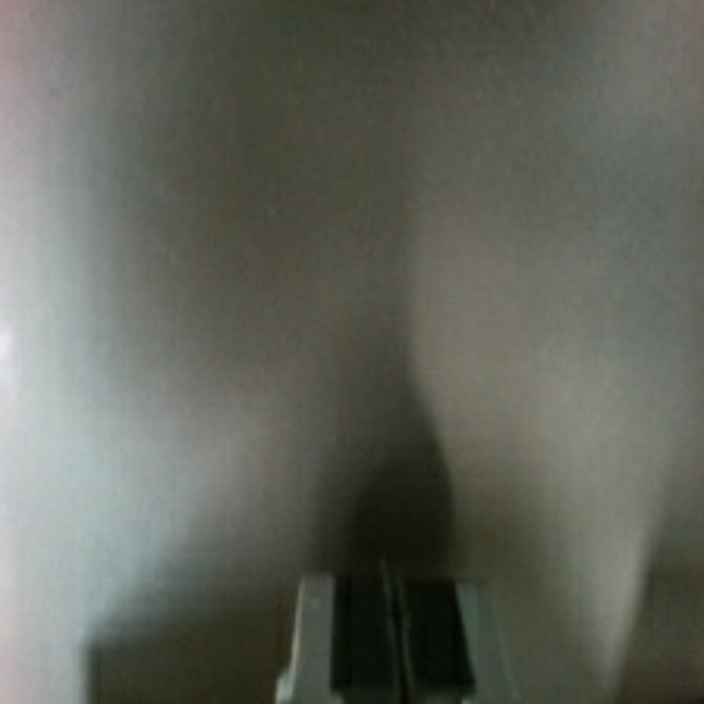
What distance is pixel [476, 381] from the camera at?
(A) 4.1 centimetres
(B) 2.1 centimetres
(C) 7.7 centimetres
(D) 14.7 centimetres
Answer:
C
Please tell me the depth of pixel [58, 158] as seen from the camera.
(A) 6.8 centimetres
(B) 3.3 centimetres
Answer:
A
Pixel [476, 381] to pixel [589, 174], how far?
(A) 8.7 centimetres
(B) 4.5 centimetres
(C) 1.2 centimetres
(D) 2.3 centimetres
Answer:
D
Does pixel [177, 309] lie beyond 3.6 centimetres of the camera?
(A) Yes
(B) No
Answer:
A
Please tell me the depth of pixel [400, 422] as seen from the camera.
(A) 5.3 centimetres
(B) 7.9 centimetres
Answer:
B
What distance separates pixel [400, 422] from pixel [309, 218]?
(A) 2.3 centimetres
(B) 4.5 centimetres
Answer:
A
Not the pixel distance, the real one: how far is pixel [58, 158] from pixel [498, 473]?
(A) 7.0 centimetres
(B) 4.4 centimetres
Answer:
A
